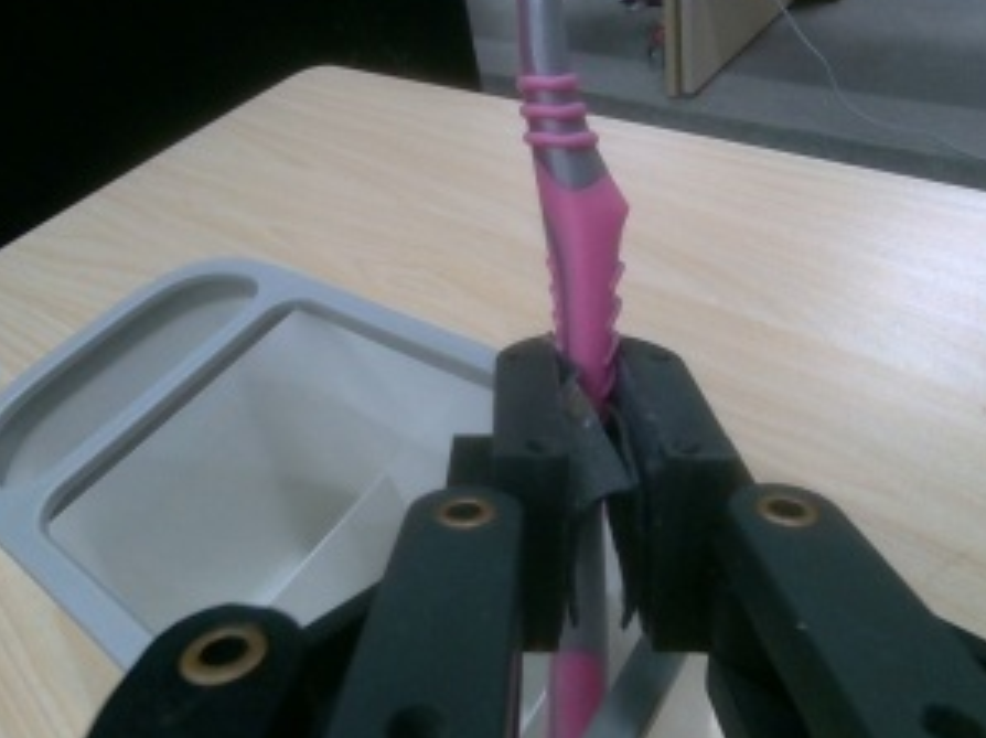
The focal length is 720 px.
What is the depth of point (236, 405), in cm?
17.3
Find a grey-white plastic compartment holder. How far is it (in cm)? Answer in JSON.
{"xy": [196, 464], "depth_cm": 17.1}
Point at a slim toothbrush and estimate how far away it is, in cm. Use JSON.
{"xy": [580, 200], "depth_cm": 9.0}
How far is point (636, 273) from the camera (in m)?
0.322
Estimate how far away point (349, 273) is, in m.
0.361
